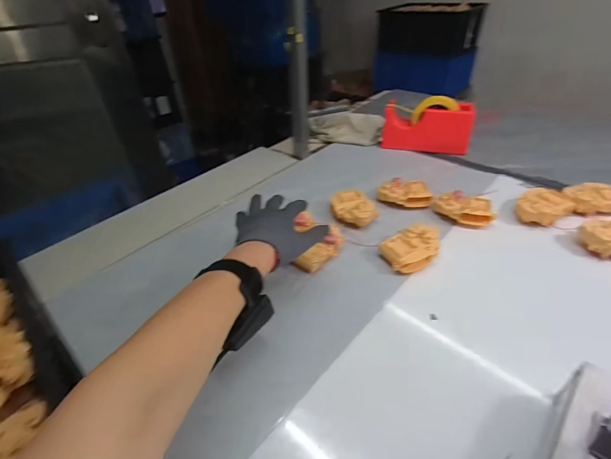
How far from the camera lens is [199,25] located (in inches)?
85.33

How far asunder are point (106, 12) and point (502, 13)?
2.017 metres

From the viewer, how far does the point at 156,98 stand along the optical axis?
171.0cm

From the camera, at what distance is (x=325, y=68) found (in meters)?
2.589

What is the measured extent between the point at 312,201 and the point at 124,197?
56.9cm

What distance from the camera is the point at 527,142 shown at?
2.949 feet

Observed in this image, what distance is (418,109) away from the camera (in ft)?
2.639

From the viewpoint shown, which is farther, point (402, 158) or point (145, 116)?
point (145, 116)

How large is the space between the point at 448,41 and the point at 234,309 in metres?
2.103

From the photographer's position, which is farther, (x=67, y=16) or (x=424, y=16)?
(x=424, y=16)

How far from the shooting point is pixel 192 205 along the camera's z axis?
0.705 meters

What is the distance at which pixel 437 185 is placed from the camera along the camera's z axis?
2.395 ft

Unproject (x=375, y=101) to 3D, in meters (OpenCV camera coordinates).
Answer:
(0.242, -0.445, 1.177)

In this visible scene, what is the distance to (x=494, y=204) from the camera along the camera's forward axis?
2.150ft

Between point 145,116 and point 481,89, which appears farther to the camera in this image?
point 481,89

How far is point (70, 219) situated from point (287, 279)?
70.1 centimetres

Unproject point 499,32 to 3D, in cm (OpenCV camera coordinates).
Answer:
(113.2, -114.7, 198.1)

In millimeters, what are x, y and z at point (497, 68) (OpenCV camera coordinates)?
(1170, -979, 2071)

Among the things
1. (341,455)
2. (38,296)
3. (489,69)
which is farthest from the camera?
(489,69)

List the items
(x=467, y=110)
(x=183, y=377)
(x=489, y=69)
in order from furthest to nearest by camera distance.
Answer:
(x=489, y=69) → (x=467, y=110) → (x=183, y=377)

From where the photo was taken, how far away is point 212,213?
2.205ft

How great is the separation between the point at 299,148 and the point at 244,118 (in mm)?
1300

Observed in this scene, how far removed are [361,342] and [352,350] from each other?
0.017 m
